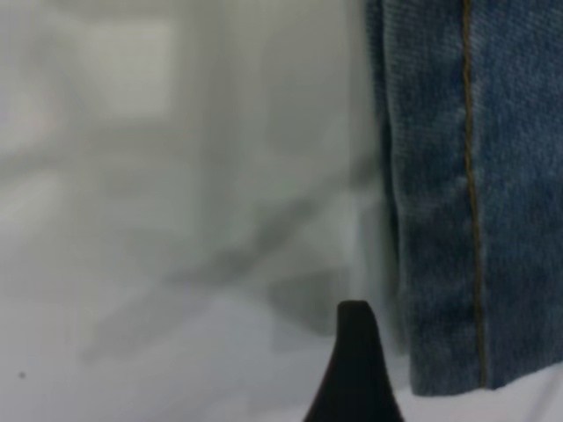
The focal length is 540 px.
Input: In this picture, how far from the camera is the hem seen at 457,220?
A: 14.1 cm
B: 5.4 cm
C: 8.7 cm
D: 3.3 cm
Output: A: 14.1 cm
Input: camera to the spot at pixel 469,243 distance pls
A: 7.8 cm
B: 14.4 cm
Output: B: 14.4 cm
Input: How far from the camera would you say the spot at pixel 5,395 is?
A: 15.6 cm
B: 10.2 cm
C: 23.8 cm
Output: A: 15.6 cm
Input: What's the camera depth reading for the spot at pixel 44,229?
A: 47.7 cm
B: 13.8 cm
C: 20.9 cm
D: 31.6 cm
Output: B: 13.8 cm
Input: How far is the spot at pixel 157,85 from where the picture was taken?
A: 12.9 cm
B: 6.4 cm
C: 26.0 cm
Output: A: 12.9 cm
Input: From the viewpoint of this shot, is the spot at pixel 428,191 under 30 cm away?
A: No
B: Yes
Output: B: Yes
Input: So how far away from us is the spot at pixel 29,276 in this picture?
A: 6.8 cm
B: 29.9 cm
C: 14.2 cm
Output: C: 14.2 cm
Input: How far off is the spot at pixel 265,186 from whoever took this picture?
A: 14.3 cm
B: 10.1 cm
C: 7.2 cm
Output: A: 14.3 cm
